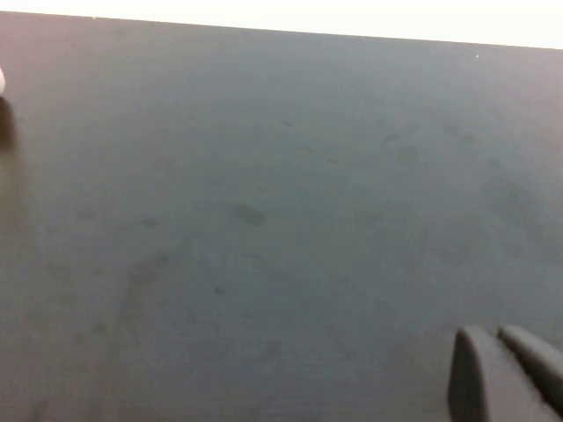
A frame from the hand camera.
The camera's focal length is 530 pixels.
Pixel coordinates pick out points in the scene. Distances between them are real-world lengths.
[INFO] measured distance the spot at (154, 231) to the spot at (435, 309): 0.125 meters
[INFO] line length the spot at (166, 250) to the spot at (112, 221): 0.031 meters
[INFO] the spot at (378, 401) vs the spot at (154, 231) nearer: the spot at (378, 401)
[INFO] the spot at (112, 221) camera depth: 0.239 meters
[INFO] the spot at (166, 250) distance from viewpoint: 0.230 meters
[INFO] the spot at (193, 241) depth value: 0.235 meters
